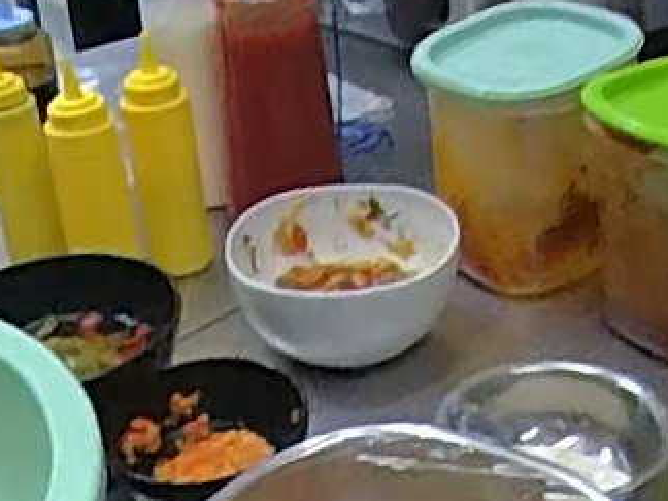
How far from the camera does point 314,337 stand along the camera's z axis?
747mm

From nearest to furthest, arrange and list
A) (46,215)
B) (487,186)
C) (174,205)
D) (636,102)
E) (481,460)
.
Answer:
1. (481,460)
2. (636,102)
3. (487,186)
4. (46,215)
5. (174,205)

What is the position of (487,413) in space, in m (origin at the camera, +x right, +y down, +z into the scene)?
(0.088, 0.093, 0.693)

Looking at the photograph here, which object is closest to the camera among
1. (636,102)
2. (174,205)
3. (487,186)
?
(636,102)

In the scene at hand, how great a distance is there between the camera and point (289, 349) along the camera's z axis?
752 mm

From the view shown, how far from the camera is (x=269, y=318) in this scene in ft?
2.411

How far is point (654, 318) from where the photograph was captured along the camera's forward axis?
77.9 cm

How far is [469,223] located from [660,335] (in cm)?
14.8

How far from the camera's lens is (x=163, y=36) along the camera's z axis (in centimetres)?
93.2

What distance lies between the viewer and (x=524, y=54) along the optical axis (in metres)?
0.798

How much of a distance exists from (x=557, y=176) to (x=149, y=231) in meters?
0.445

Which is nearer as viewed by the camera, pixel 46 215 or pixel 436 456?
pixel 436 456

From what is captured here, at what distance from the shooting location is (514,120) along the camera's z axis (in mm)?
788

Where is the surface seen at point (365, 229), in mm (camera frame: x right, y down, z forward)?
(22, -14, 837)

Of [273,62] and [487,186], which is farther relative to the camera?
[273,62]

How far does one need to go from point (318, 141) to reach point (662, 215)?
0.353m

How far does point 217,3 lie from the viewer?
0.871 meters

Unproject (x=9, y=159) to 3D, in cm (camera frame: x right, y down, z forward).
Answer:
(-23.0, -6.5, 87.0)

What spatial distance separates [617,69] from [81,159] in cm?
36.4

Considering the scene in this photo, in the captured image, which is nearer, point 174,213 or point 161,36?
point 161,36

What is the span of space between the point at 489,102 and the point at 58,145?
0.948 ft

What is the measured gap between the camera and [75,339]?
30.20 inches

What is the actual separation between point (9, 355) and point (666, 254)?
0.388 meters
